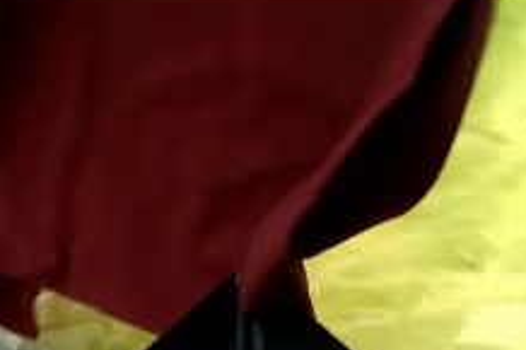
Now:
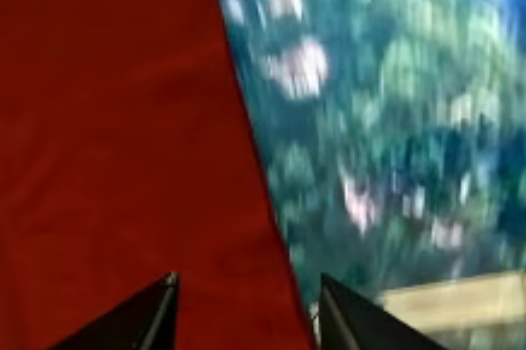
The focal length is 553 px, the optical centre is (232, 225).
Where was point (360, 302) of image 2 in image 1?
on the gripper
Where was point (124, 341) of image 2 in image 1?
on the gripper
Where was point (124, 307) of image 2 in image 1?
on the gripper
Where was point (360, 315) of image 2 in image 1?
on the gripper
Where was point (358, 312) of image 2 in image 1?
on the gripper
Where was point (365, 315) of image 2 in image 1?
on the gripper
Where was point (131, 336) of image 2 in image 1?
on the gripper
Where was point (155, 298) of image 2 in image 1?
on the gripper
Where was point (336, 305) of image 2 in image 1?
on the gripper
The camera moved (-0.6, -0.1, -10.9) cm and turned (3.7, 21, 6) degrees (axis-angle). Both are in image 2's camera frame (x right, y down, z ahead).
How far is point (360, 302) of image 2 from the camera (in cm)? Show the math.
Same point in image 1: it moves with the camera, so can't triangulate
Depth: about 14.3 cm
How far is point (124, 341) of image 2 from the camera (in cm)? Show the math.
Same point in image 1: it moves with the camera, so can't triangulate
Depth: about 11.8 cm
